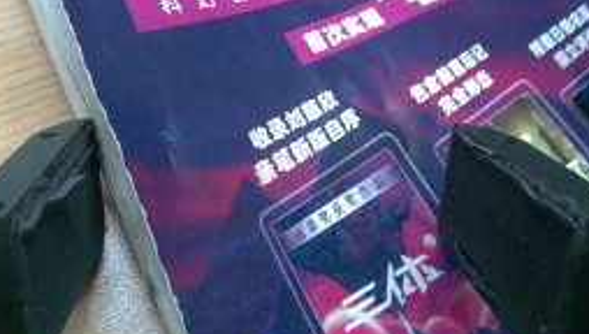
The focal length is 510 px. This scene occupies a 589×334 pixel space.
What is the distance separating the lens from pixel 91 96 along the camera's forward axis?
0.305 feet

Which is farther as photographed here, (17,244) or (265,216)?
(265,216)

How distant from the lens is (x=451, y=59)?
0.14 meters

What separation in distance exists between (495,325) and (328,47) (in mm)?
72

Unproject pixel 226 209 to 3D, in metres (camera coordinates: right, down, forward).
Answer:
(-0.013, 0.008, 0.094)

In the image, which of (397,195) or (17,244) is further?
(397,195)

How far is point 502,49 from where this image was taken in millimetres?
144

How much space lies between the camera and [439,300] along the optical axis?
0.10 m

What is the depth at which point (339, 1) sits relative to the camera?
13.5 centimetres

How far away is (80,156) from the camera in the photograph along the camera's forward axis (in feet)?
0.27

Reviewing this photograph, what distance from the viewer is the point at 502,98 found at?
0.443ft

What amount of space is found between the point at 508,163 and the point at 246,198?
46 millimetres

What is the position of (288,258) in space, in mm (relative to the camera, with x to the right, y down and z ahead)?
(-1, 17, 96)

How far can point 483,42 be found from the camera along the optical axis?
0.471ft

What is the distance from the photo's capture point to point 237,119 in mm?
105

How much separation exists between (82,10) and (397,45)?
0.257 feet

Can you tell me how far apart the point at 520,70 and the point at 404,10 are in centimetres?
3.5

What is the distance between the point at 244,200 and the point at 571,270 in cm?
5.4

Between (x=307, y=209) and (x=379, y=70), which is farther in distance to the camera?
(x=379, y=70)

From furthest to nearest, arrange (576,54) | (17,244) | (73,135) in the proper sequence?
(576,54)
(73,135)
(17,244)

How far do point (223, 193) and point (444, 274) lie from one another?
48mm

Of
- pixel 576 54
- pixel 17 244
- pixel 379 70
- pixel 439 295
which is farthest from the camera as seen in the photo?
pixel 576 54

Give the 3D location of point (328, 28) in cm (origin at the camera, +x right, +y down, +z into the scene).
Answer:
(0.8, -3.5, 12.9)
